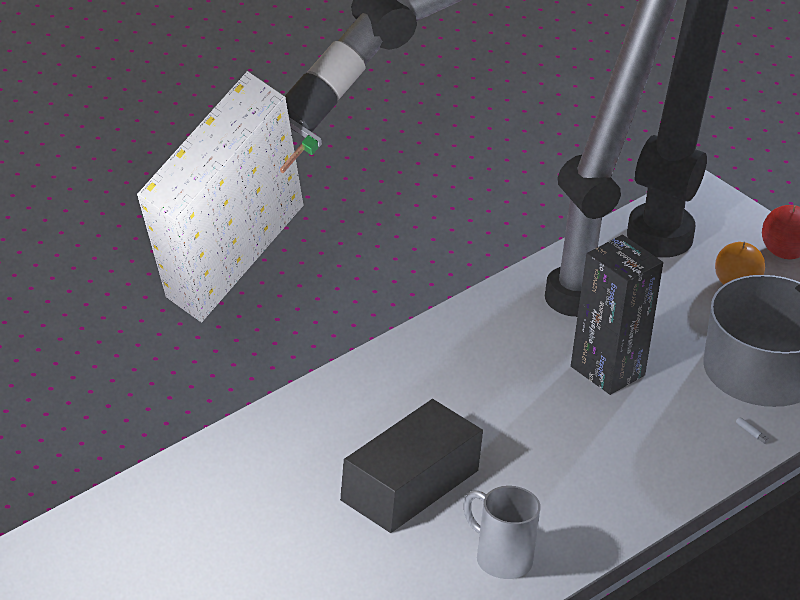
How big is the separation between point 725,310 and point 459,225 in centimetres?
158.1

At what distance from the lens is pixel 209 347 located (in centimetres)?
540.3

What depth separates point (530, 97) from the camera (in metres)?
6.096

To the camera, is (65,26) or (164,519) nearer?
(164,519)

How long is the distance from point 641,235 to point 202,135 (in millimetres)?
887

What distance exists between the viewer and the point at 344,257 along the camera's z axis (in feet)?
18.497

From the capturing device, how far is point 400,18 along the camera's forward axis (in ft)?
12.785

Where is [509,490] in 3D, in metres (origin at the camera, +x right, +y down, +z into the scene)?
(0.137, 0.237, 3.821)

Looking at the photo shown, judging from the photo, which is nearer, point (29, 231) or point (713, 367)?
point (713, 367)

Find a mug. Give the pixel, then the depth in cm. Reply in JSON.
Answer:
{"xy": [505, 530], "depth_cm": 377.2}

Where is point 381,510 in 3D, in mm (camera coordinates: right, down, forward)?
(-23, 265, 3862)

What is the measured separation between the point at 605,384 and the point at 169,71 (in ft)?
7.097

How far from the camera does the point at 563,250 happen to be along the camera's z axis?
166.11 inches

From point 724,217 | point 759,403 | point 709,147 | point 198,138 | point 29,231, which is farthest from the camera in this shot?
point 709,147

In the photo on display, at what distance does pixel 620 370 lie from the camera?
161.57 inches

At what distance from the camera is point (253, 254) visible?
394.0 cm

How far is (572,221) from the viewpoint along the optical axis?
164.31 inches

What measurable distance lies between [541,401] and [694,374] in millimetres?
225
